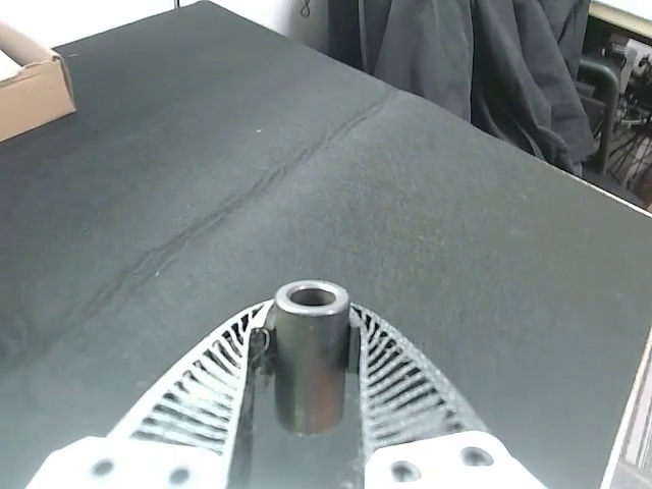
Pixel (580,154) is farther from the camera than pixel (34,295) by 24.0 inches.
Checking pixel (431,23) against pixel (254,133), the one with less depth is pixel (254,133).
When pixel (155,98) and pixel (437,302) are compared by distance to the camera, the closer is pixel (437,302).
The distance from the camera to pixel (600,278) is 13.7 inches.
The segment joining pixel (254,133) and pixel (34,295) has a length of 8.7 inches.
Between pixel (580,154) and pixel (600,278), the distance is 25.5 inches.
